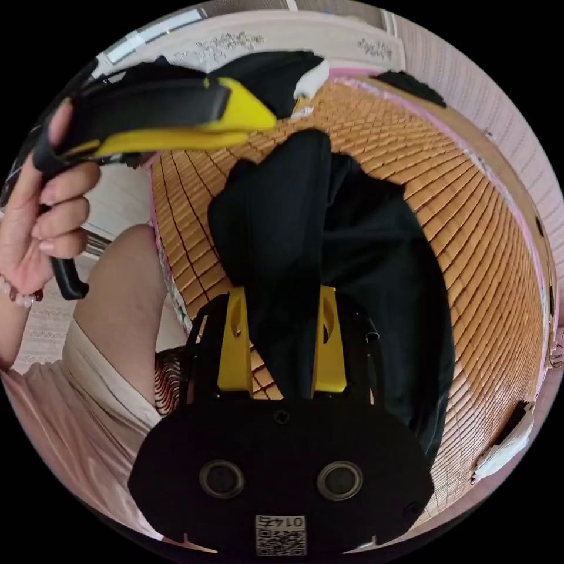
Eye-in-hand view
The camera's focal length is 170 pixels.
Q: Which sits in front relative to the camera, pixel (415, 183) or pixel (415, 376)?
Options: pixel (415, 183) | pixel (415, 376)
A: pixel (415, 376)
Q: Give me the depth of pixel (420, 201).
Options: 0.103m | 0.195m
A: 0.195m
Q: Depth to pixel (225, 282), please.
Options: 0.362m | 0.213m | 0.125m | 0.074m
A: 0.213m
